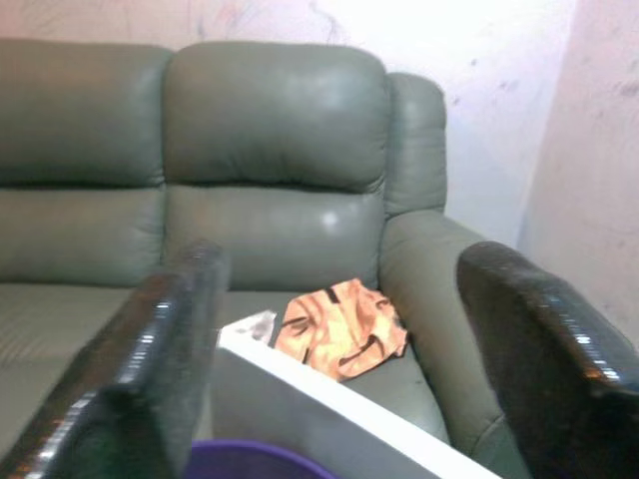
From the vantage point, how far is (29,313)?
2.708 ft

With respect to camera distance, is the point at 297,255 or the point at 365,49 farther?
the point at 365,49

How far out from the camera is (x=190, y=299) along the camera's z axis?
0.07 meters

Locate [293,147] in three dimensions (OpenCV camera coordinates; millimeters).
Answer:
(-54, -200, 931)

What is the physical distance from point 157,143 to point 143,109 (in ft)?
0.27

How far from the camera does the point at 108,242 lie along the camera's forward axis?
0.94 m

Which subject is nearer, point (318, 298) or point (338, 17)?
point (318, 298)

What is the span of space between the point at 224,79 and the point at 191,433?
37.54 inches

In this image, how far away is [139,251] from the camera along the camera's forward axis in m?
0.95

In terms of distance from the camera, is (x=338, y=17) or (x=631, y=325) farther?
(x=338, y=17)

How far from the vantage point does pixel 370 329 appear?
744 millimetres

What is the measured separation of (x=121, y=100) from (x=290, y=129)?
0.40 meters

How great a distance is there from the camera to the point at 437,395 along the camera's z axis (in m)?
0.61

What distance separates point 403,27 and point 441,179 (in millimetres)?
461

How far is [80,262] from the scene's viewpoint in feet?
3.07

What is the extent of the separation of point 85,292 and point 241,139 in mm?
492

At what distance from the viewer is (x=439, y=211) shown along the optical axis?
1.02 metres

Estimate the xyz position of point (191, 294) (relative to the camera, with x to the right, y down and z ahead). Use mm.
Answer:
(-23, 11, 74)

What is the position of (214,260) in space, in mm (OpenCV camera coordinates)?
(-23, 6, 89)

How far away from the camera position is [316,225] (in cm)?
94.3

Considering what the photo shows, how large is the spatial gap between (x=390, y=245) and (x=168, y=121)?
1.965 ft
